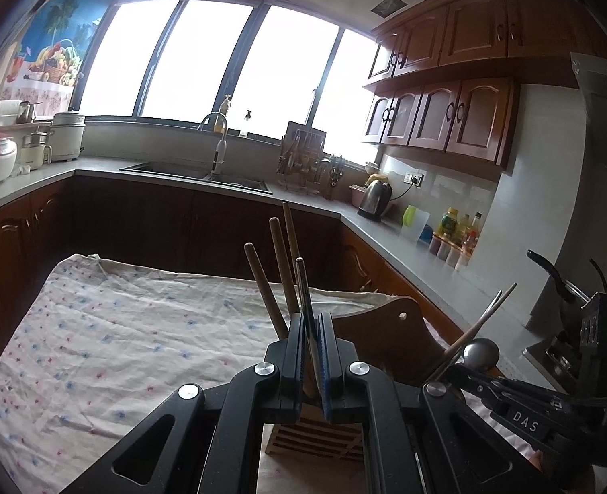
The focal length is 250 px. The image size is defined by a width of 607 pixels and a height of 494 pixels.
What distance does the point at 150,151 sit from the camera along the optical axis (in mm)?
1434

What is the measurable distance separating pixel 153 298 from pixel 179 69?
1842 mm

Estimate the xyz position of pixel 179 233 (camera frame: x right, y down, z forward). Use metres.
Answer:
(-0.614, -0.069, 1.126)

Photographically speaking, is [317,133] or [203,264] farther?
[317,133]

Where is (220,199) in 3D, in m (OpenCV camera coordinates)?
(-0.393, -0.226, 1.122)

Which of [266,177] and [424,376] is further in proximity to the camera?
[266,177]

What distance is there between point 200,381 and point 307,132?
1586 millimetres

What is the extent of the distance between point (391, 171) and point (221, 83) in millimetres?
1475

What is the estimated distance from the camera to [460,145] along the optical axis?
934 millimetres

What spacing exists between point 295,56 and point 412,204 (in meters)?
1.43

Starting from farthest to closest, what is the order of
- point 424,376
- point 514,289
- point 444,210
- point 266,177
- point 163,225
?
point 266,177 > point 444,210 > point 163,225 > point 514,289 > point 424,376

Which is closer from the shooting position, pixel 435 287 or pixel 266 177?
pixel 435 287

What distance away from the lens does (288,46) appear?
1.45 meters

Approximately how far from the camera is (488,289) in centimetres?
78.5

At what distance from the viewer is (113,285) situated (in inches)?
13.99

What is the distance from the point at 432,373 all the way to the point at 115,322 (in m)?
0.43

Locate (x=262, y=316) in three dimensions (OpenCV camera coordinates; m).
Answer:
(-0.073, 0.124, 0.430)

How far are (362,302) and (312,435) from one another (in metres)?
0.43

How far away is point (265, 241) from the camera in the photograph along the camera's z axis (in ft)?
4.12

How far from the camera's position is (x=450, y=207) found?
4.220 ft

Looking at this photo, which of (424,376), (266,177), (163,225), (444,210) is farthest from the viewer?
(266,177)

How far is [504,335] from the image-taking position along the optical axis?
1.564 ft

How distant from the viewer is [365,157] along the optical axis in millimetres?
1958
